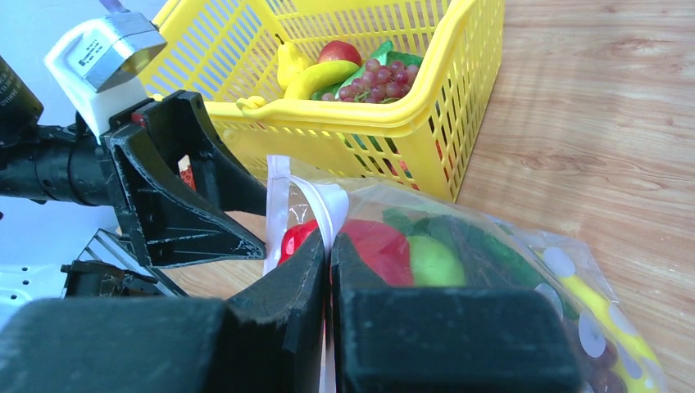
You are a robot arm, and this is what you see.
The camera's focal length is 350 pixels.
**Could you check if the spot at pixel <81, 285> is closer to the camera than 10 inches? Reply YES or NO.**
NO.

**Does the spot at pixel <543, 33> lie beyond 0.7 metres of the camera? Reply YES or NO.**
NO.

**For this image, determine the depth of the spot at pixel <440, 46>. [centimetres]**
23.1

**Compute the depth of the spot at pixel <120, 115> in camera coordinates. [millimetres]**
224

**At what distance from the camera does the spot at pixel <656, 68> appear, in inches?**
15.9

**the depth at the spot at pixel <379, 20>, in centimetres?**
52.1

